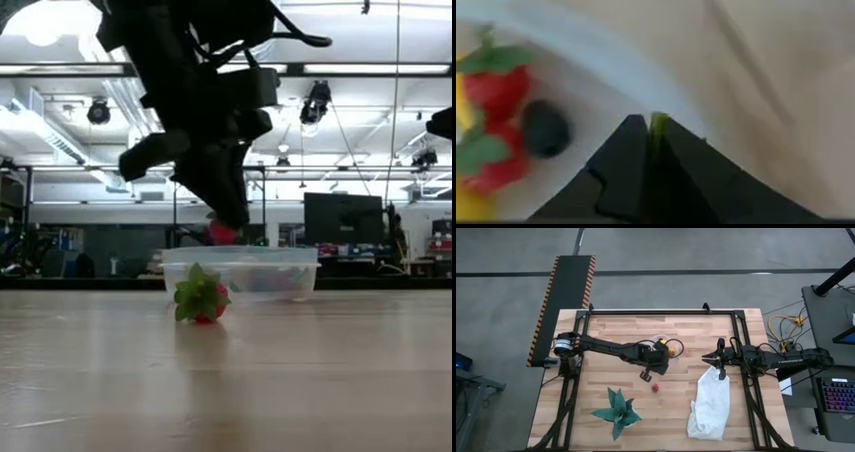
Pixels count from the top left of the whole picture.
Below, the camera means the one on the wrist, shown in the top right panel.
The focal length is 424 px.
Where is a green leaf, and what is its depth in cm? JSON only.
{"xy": [656, 132], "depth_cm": 9.6}
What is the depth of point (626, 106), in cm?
19.1
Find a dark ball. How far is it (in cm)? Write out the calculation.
Pixel: (545, 130)
Endpoints: (541, 99), (550, 157)
Span in the image = sqrt((550 - 541)^2 + (157 - 99)^2) = 59 px
Actual span: about 2.6 cm
Depth = focal length * actual span / span in the image = 424 * 2.6 / 59 = 18.7 cm
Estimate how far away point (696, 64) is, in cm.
17.9
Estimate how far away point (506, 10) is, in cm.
21.4
